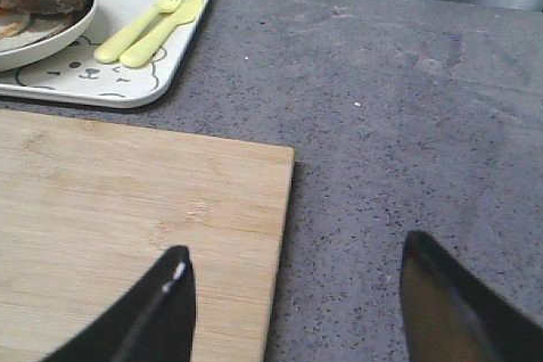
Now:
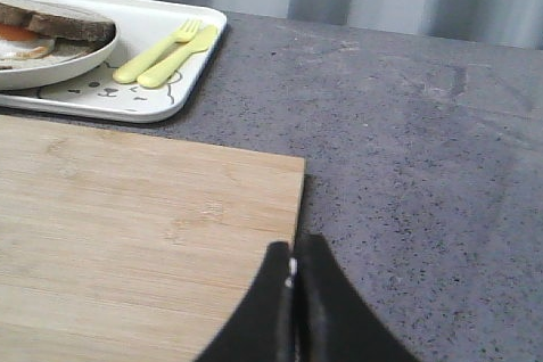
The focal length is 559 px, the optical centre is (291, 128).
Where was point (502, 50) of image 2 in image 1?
[500, 13]
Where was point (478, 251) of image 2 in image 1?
[469, 243]
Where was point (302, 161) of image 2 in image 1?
[291, 151]
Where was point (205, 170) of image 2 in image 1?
[190, 164]
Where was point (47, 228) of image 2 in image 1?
[27, 235]
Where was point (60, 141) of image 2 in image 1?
[39, 135]
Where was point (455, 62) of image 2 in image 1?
[452, 28]
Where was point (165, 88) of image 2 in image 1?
[149, 67]
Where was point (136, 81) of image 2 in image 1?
[118, 60]
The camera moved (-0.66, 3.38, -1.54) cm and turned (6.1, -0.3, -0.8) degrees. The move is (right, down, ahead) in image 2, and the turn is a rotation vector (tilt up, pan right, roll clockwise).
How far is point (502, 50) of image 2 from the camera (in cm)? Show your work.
Same point in image 1: (500, 13)
Lens distortion: small
With the camera's turn undone = (500, 13) rotated by (-6.1, 0.3, 0.8) degrees = (501, 77)
Parallax in y = 77 - 50 = 27 px
Pixels from centre = 77 - 128 = -51 px
Depth = (focal length × move down - pixels from centre × move ahead) / parallax = (559 × 3.38 - (-51) × (-1.54)) / 27 = (1889.42 - 78.54) / 27 = 1810.88 / 27 = 67.1 cm
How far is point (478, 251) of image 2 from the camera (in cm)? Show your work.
Same point in image 1: (469, 243)
Lens distortion: small
With the camera's turn undone = (469, 243) rotated by (-6.1, 0.3, 0.8) degrees = (475, 310)
Parallax in y = 310 - 251 = 59 px
Pixels from centre = 310 - 128 = 182 px
Depth = (focal length × move down - pixels from centre × move ahead) / parallax = (559 × 3.38 - 182 × (-1.54)) / 59 = (1889.42 - (-280.28)) / 59 = 2169.7 / 59 = 36.8 cm
